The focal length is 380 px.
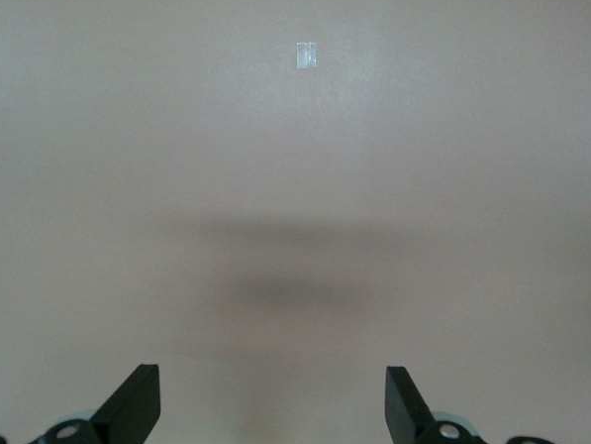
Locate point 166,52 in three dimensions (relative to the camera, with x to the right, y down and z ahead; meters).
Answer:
(-0.165, -0.218, 0.494)

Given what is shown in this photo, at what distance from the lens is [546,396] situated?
1.831ft

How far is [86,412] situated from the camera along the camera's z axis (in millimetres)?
600

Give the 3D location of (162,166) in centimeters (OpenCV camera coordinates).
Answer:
(-18.0, -7.6, 52.3)

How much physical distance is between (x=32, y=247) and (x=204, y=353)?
295 mm

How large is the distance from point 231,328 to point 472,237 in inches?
14.41

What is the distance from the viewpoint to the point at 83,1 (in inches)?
19.19

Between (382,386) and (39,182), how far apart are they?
22.72 inches

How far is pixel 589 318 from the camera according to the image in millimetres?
532

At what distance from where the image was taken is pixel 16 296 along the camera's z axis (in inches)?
22.62

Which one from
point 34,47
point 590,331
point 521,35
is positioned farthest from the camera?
point 590,331

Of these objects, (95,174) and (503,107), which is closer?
(503,107)

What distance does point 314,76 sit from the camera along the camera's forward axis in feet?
1.608

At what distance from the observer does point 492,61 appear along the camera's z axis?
1.557 feet

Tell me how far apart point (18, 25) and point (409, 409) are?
2.063ft

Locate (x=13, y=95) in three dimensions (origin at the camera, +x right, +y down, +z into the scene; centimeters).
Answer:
(-37.9, -16.9, 51.5)

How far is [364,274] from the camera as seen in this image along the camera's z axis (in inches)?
21.15

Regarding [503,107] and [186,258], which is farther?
[186,258]

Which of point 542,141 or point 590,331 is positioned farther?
point 590,331

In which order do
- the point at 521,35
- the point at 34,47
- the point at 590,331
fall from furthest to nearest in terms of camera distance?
the point at 590,331 > the point at 34,47 > the point at 521,35

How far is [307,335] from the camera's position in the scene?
0.560 metres

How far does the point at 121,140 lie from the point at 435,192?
428 millimetres

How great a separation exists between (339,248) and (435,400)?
0.919ft
